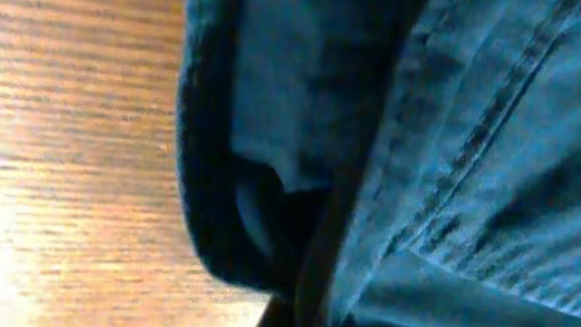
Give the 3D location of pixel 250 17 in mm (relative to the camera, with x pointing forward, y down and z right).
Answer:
(83, -24, -7)

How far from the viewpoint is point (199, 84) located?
3.44 inches

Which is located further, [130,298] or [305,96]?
[130,298]

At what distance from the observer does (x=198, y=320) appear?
0.12m

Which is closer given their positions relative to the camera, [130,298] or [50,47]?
[50,47]

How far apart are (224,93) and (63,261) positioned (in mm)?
49

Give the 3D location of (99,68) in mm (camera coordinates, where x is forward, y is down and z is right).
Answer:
(85, -16, -32)

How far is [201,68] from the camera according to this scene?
0.281ft

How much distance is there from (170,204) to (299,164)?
1.09 inches

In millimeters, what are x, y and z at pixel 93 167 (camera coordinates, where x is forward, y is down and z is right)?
(95, 1, -36)

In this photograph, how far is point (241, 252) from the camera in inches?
4.03

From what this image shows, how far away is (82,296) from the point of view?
111mm

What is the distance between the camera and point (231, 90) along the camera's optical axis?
90mm

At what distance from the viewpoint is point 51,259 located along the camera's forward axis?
0.342 ft

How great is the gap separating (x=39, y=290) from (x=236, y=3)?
0.240 feet

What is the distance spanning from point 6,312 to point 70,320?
13 millimetres

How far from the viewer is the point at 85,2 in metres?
0.08

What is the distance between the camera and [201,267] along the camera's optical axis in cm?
11.2

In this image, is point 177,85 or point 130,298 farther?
point 130,298
